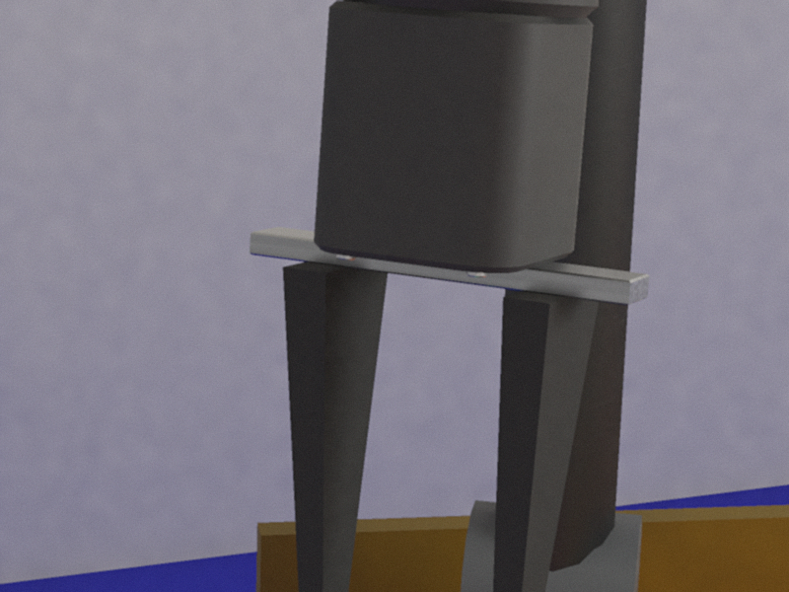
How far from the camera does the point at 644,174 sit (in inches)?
147.24

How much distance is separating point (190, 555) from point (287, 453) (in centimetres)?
24.0

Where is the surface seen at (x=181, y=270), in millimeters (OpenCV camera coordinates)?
(-351, -42, 3442)

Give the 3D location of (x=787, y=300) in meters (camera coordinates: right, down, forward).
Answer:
(0.742, 0.008, 3.934)

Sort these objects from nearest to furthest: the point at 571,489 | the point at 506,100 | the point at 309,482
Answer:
the point at 506,100
the point at 309,482
the point at 571,489

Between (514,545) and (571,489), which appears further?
(571,489)

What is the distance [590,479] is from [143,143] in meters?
2.408

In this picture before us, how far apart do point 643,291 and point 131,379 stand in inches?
118.12

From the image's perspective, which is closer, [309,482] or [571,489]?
[309,482]

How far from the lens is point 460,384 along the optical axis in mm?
3704

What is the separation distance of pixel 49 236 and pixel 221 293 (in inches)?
12.31

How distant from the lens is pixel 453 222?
0.484m

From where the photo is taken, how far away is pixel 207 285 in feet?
11.373

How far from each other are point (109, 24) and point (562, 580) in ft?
7.802

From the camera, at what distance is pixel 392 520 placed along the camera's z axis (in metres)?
1.232

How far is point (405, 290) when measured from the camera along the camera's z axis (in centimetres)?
361.3

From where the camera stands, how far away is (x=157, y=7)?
130.31 inches

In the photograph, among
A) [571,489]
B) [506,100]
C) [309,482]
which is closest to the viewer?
[506,100]

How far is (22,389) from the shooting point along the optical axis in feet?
11.112

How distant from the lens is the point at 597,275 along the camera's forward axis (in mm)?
495

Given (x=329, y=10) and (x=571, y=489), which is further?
(x=571, y=489)

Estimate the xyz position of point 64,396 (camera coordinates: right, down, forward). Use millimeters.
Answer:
(-541, 164, 3419)

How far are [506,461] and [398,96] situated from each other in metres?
0.092
